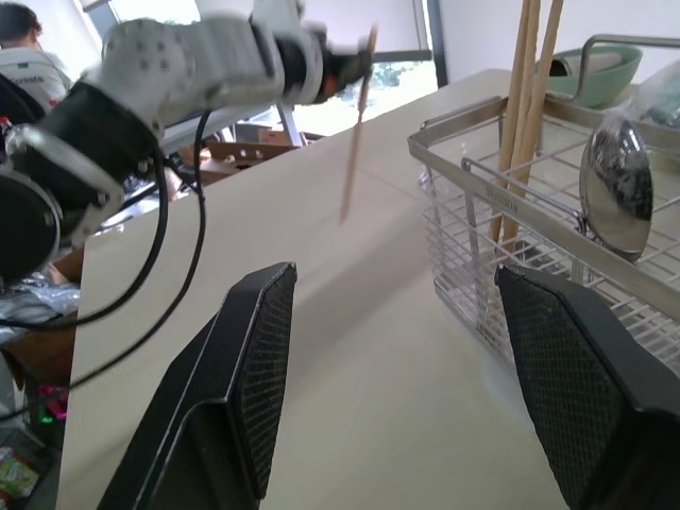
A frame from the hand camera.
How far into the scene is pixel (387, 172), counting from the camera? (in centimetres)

~55.7 cm

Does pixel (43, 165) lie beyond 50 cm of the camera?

No

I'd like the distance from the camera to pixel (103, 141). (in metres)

~0.237 m

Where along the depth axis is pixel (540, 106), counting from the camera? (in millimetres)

~262 mm

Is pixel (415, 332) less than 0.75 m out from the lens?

Yes

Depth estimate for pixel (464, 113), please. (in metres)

~0.266 m

